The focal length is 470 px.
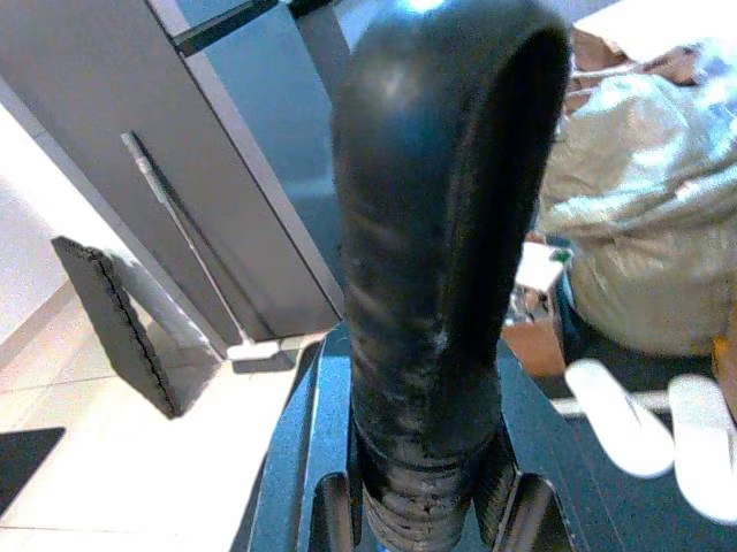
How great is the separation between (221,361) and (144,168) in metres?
0.62

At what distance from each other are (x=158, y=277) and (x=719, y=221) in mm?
1253

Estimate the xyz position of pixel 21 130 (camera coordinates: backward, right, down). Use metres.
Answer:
(-1.064, -0.810, -0.330)

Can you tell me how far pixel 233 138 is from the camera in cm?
101.4

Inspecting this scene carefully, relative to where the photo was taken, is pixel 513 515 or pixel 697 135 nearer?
pixel 513 515

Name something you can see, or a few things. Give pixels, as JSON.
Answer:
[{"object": "black grip", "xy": [445, 263]}]

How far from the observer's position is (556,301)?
975mm

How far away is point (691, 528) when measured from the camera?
710mm

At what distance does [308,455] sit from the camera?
6.7 cm

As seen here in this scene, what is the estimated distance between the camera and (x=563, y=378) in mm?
959

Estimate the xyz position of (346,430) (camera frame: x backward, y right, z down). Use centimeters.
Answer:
(-6.9, -0.4, 2.3)

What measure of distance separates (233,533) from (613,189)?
3.465 feet

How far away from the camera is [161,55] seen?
0.93 metres

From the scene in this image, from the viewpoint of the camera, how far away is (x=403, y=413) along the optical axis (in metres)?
0.06

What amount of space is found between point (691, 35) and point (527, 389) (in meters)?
1.14

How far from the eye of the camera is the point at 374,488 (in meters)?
0.07

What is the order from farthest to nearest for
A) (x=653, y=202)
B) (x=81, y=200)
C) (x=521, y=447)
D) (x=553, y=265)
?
(x=81, y=200)
(x=553, y=265)
(x=653, y=202)
(x=521, y=447)

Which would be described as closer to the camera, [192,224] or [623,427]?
[623,427]
